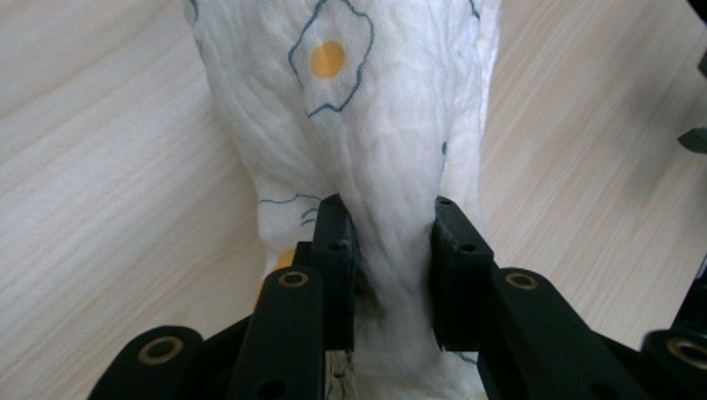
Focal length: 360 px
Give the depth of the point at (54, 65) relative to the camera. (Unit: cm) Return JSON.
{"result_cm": 15.8}

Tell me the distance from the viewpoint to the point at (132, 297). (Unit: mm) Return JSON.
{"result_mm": 159}

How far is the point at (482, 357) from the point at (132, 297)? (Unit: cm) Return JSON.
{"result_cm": 15.0}

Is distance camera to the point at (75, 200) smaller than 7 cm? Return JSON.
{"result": false}

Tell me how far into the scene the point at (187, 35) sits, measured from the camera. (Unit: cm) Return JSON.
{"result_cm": 17.7}

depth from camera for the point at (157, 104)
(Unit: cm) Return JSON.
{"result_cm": 17.0}

